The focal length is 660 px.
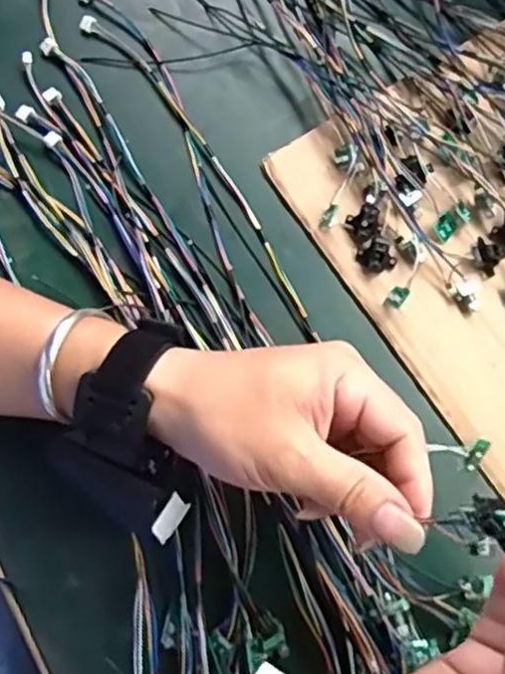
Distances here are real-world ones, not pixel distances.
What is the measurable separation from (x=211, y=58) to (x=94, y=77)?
8.1 centimetres

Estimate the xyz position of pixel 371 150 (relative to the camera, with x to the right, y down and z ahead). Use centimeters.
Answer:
(7.3, -11.6, 39.5)

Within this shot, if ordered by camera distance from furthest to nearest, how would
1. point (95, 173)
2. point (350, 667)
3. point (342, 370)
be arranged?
point (95, 173), point (350, 667), point (342, 370)

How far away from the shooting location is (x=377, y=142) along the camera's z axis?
0.396 m

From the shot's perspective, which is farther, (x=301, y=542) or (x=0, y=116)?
(x=0, y=116)

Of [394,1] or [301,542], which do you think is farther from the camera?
[394,1]

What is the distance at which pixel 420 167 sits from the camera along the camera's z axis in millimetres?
398

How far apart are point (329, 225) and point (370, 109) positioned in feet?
0.265

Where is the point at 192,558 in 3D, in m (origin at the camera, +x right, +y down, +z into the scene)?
(-0.030, 0.108, 0.350)

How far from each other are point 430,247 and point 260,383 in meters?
0.168

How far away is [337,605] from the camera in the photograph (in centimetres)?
34.7

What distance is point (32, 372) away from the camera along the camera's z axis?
0.315 m

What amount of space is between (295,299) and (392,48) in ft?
0.606

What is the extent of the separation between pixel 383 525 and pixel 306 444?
43 millimetres

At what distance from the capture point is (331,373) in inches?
11.22

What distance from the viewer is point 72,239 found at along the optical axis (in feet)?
1.297

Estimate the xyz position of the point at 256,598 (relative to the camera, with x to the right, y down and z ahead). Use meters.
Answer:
(0.002, 0.130, 0.356)

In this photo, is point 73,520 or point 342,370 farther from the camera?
point 73,520

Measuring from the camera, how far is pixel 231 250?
0.399 meters

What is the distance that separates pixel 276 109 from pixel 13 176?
0.176 metres

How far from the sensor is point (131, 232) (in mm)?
396

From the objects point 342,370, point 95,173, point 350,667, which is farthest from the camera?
point 95,173

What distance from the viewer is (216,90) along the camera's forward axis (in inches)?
17.08
